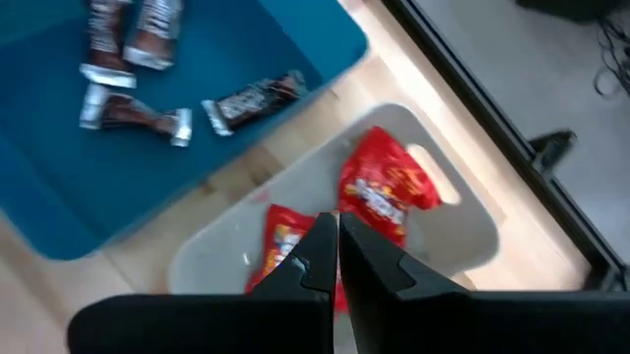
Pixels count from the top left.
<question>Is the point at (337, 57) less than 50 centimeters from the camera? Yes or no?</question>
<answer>yes</answer>
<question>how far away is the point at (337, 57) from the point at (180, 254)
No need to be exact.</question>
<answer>Around 21 centimeters.</answer>
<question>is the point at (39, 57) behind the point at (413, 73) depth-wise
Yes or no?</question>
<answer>no</answer>
